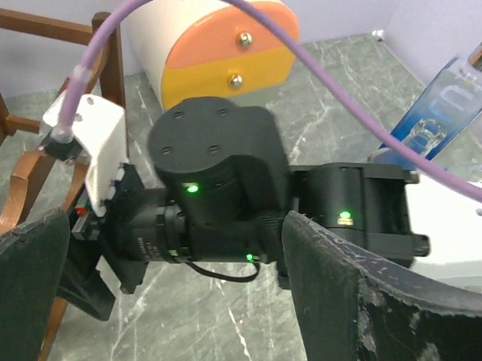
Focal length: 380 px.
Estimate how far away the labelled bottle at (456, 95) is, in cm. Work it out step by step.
True size ≈ 6.1 cm
Endpoints: (435, 76), (477, 114)
Size in the image = √((477 - 435)² + (114 - 76)²) = 57 px
Distance from the camera = focal length · true size / size in the image = 380 · 6.1 / 57 = 40.7 cm
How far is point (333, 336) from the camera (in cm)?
9.7
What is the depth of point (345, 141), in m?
0.718
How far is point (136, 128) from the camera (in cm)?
69.0
